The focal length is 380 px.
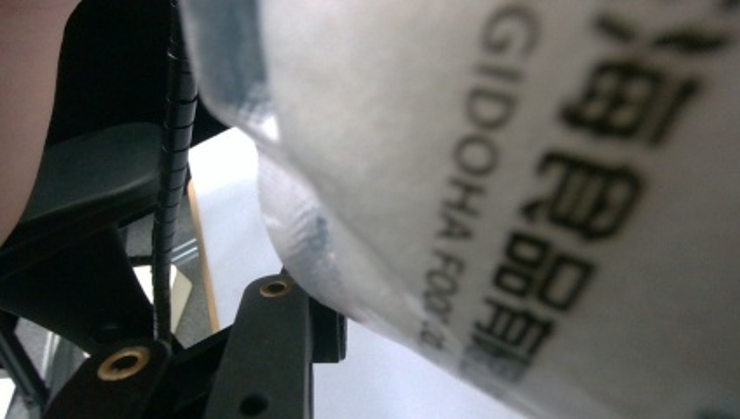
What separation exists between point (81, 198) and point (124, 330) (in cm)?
16.5

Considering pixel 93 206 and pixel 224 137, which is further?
pixel 224 137

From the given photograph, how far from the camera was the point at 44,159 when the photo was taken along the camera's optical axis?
24.6 cm

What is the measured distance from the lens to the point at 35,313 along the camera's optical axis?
277mm

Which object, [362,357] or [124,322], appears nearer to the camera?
[362,357]

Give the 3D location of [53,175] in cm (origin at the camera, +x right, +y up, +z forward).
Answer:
(-19.3, 2.1, 23.0)

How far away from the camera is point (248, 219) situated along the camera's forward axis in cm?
30.2

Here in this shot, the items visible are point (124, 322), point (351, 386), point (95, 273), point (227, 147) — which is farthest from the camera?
point (227, 147)

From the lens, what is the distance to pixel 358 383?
201 millimetres

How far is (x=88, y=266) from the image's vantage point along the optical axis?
0.895ft

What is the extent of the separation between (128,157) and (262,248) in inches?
4.11

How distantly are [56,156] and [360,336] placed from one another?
0.230m

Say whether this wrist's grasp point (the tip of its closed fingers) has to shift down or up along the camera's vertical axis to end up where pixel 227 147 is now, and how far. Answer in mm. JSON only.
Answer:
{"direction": "up", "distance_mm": 67}

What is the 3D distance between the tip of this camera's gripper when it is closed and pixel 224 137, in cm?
32.4

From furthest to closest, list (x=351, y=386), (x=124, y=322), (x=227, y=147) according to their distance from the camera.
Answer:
1. (x=227, y=147)
2. (x=124, y=322)
3. (x=351, y=386)

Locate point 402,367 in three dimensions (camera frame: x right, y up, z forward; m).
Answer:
(0.017, -0.084, 0.200)

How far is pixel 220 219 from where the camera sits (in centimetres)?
31.1

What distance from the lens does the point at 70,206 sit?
209 millimetres

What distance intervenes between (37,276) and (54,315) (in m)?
0.044

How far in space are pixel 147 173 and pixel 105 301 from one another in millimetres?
142

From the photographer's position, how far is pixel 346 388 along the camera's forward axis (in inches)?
7.92

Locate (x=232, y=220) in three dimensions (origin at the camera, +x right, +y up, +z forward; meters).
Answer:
(-0.110, -0.010, 0.306)

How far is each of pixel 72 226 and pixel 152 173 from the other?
0.052 meters

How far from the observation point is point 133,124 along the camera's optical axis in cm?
26.9

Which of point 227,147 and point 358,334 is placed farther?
point 227,147

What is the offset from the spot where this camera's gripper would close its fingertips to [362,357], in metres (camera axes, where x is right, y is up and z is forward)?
(-0.013, -0.075, 0.097)
